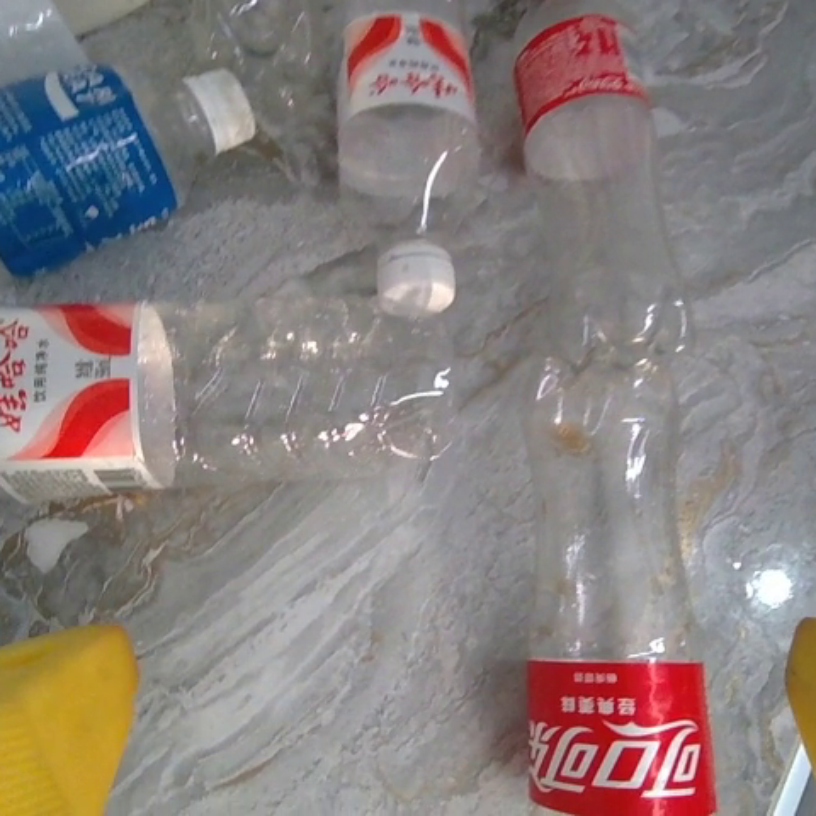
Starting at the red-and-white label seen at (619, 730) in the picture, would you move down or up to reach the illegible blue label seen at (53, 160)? up
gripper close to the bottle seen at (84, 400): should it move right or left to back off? right
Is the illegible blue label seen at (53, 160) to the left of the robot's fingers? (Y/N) Y
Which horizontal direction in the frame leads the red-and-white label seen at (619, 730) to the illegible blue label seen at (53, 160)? left
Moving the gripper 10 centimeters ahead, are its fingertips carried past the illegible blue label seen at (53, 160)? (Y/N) N
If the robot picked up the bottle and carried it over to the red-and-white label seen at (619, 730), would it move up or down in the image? down
